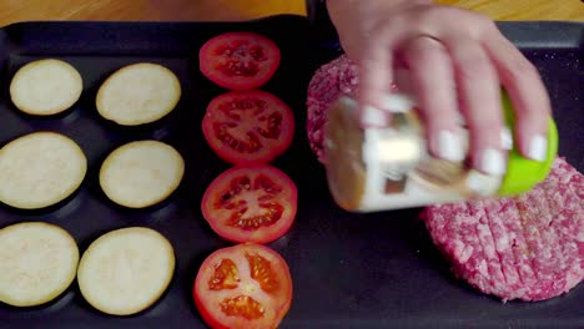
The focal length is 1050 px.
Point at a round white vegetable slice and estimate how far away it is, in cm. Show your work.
Position in the image: (126, 271)
Edges: (82, 294), (171, 246)
Size in the image = sqrt((171 - 82)**2 + (294 - 246)**2) = 101 px
Physical size ~ 7.3 cm
Distance from the camera = focal length * physical size / size in the image = 1050 * 7.3 / 101 = 75.9 cm
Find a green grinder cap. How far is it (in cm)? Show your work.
Position in the image: (525, 166)
Edges: (508, 96), (523, 192)
Size in the image = sqrt((523 - 508)**2 + (192 - 96)**2) = 97 px
Physical size ~ 5.8 cm
Distance from the camera = focal length * physical size / size in the image = 1050 * 5.8 / 97 = 62.8 cm
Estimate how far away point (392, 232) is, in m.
0.791
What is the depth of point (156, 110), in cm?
84.1
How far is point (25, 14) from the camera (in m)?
0.926
